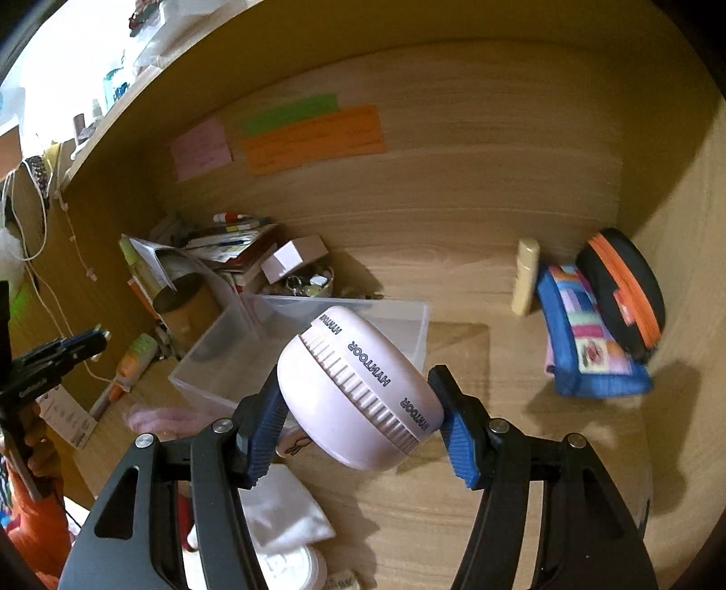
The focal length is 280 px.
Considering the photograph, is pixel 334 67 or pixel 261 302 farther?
pixel 261 302

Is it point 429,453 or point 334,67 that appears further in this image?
point 334,67

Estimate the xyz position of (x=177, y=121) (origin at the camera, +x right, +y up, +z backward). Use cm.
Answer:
(-30.5, 30.2, -32.3)

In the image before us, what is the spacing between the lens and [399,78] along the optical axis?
24.0 cm

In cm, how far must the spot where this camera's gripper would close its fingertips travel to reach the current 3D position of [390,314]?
17.0

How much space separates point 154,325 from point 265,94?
1.500 ft

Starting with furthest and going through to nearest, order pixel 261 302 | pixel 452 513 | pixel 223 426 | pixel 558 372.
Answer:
pixel 261 302 → pixel 558 372 → pixel 452 513 → pixel 223 426

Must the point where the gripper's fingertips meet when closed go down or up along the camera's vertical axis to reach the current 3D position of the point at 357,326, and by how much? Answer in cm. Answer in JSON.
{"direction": "up", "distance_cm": 2.8}

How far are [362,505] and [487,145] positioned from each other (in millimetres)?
386

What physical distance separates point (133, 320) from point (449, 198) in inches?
22.31

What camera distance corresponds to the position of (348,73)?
0.820ft

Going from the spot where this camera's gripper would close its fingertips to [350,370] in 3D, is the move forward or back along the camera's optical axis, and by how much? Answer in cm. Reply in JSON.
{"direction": "back", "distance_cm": 4.9}

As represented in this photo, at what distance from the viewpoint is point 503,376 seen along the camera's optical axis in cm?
26.4

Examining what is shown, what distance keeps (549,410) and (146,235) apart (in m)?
0.69

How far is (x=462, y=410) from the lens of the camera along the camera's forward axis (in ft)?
0.27

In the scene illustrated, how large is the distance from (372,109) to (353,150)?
0.194 ft

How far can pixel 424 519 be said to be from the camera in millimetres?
170

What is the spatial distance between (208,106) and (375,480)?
0.52 m

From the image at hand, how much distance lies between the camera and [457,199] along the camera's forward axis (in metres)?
0.31

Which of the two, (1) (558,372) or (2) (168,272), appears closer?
(1) (558,372)

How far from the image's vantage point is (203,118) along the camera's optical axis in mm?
325

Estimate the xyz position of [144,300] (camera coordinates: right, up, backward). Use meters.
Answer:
(-0.406, 0.001, -0.416)

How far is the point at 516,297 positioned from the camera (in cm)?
31.6

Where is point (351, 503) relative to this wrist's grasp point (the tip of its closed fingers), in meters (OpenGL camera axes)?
(-0.007, -0.137, -0.064)

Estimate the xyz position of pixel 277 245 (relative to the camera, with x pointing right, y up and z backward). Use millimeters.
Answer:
(-128, 87, -422)

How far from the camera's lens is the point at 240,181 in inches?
15.14

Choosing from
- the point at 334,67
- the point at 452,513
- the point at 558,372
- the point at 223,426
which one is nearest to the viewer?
the point at 223,426
